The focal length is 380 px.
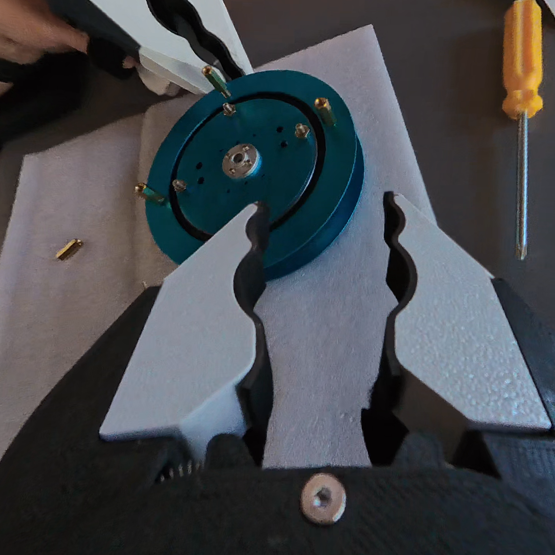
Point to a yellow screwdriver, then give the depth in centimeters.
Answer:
(522,56), 16.0 centimeters

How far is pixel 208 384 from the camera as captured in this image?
7.5cm

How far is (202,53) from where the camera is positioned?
245 mm

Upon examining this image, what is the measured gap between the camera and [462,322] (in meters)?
0.078

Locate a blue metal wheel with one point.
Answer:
[220, 223]

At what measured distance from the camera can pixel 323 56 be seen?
229 mm

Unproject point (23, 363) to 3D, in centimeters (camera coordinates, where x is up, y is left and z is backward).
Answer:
(-4.6, 14.2, -25.2)

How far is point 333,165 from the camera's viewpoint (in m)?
0.172

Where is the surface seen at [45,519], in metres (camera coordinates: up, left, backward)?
(-0.032, 0.030, -0.061)

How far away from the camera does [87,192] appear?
10.94 inches

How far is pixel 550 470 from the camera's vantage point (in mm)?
55

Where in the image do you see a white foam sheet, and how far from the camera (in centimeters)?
(318, 345), 17.9 centimeters

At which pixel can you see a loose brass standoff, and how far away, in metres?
[69, 249], 0.260 metres

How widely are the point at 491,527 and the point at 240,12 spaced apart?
33.4 centimetres

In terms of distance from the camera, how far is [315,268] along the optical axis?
0.623ft
